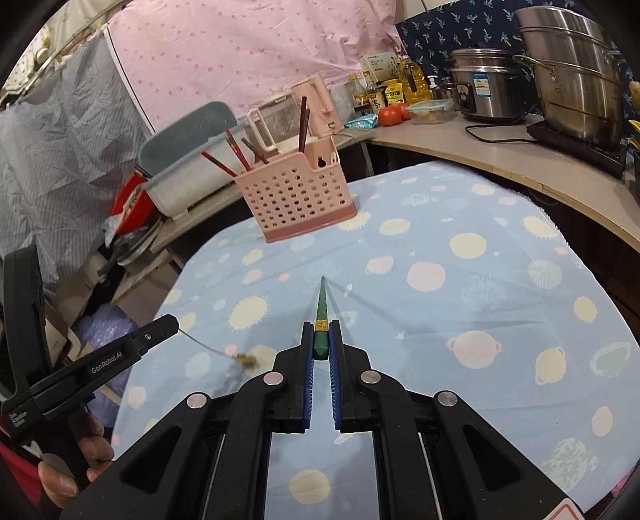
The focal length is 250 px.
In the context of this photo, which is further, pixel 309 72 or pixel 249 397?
pixel 309 72

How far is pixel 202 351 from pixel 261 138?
73.3cm

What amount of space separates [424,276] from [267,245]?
0.299 m

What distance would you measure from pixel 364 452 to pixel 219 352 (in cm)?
22.1

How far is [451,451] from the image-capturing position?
0.043m

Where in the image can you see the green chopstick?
(322, 304)

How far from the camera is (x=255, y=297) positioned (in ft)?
1.174

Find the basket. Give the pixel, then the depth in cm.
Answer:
(296,196), 41.4 cm

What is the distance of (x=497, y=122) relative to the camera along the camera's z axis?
1.705 feet

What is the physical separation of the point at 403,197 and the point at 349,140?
1.218 ft

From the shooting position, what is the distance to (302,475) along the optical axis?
15.2 cm

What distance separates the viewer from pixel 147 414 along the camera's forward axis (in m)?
0.240

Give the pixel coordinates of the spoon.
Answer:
(216, 350)

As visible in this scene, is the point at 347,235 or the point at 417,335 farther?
the point at 347,235

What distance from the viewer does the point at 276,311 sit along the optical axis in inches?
12.50

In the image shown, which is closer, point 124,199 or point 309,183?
point 309,183

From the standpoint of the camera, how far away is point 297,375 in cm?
8.1

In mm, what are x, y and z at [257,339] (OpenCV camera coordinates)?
(-79, 86, 292)

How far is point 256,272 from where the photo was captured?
0.410m

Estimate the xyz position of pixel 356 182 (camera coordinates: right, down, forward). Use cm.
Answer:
(8.2, -20.5, 56.2)
